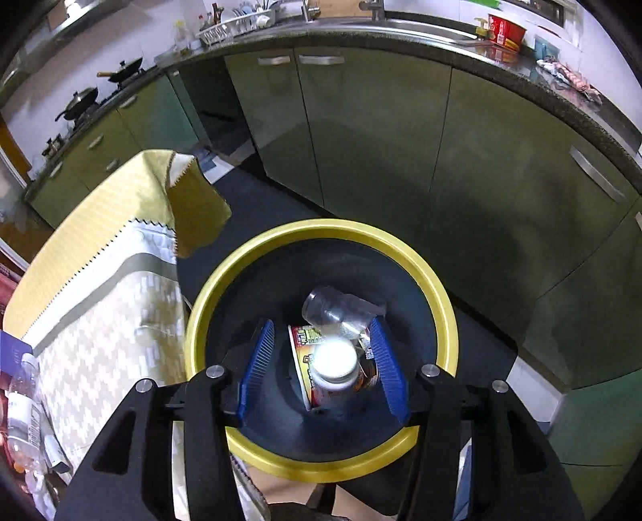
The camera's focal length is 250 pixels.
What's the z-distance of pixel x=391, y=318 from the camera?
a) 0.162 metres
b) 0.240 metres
b)

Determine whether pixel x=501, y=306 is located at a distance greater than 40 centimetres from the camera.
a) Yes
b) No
a)

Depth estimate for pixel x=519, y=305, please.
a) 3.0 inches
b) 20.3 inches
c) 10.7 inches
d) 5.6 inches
b)

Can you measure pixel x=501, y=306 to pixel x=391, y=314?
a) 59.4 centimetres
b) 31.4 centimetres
a)

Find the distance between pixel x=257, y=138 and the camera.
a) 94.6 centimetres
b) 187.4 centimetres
a)

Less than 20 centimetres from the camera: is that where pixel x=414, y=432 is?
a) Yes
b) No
a)

